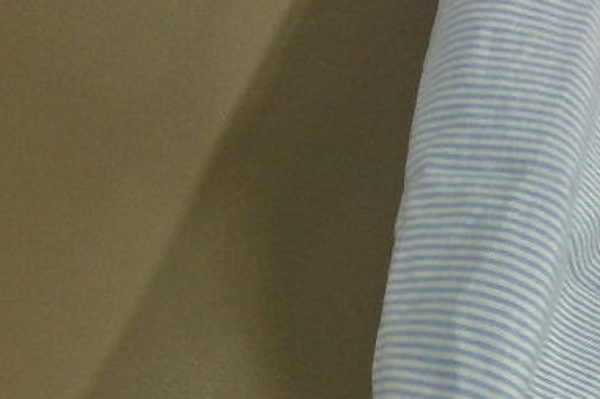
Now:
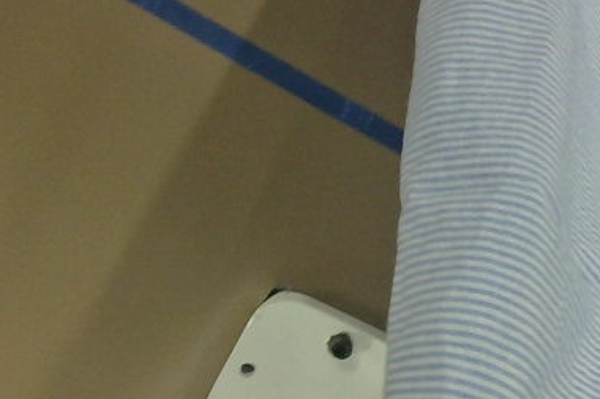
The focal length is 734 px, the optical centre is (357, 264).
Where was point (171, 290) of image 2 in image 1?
out of view
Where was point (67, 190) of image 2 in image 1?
out of view
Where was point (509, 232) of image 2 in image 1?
moved
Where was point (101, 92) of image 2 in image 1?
out of view
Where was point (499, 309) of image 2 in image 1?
moved
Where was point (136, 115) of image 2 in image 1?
out of view
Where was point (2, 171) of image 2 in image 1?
out of view
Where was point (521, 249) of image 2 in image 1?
moved
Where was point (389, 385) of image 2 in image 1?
moved
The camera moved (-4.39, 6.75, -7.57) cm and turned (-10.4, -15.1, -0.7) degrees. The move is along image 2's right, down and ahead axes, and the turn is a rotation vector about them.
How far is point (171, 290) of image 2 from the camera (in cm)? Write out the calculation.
Same point in image 1: out of view, so can't triangulate
Depth ≈ 31.4 cm
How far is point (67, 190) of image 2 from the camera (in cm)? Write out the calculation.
Same point in image 1: out of view, so can't triangulate
Depth ≈ 29.8 cm
